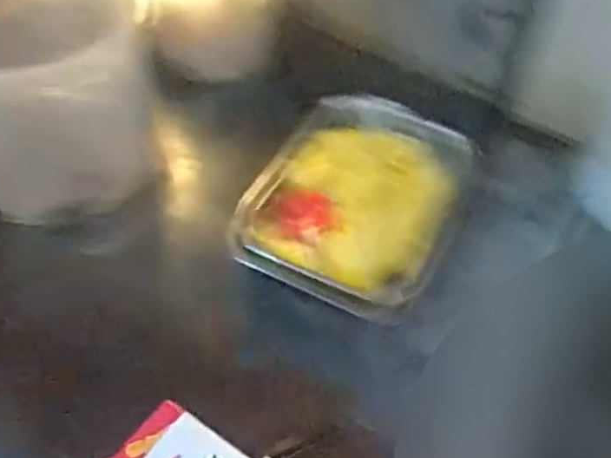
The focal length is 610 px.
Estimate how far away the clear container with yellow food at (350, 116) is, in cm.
74.8
